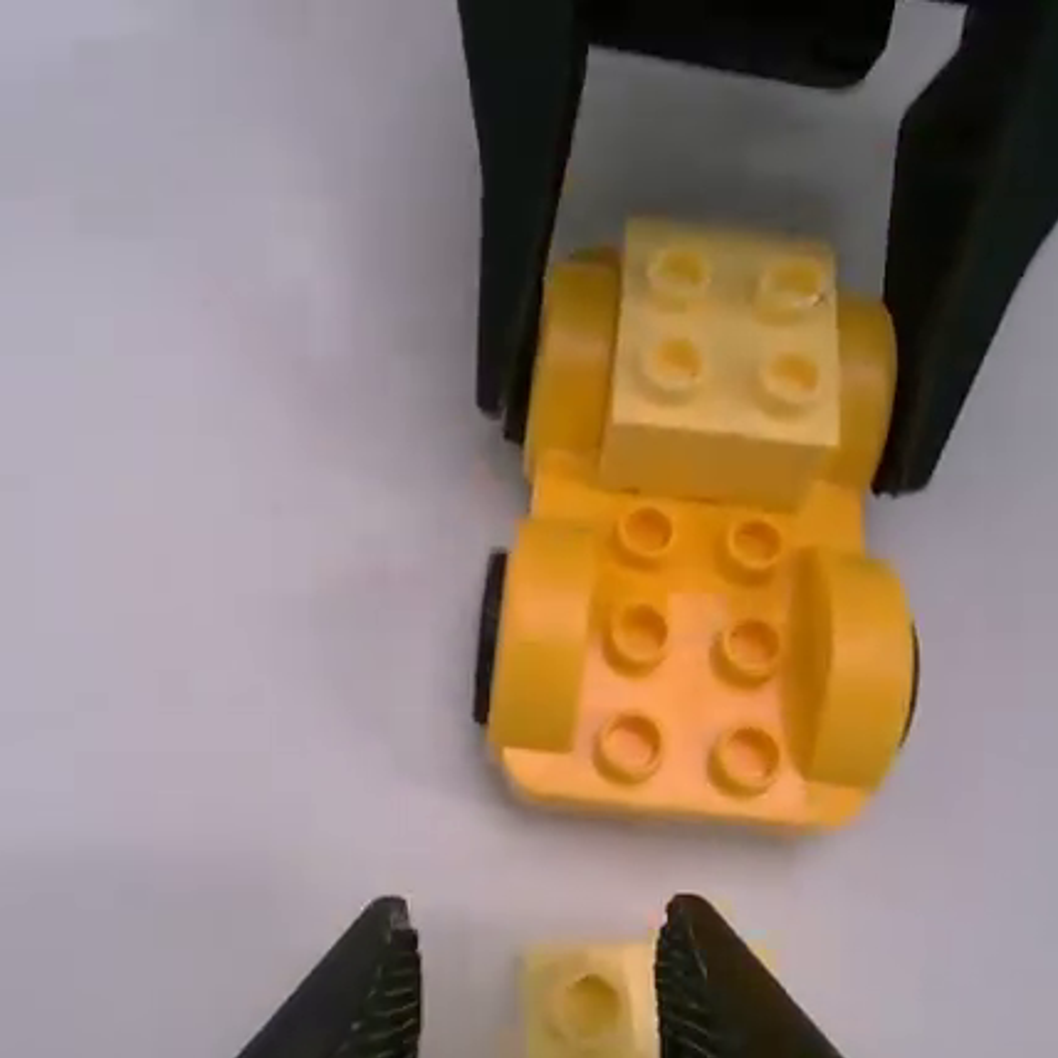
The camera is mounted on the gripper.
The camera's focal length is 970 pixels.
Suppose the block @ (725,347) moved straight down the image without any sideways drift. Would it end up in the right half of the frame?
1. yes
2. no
1.
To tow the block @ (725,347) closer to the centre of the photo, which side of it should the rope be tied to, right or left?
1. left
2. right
1.
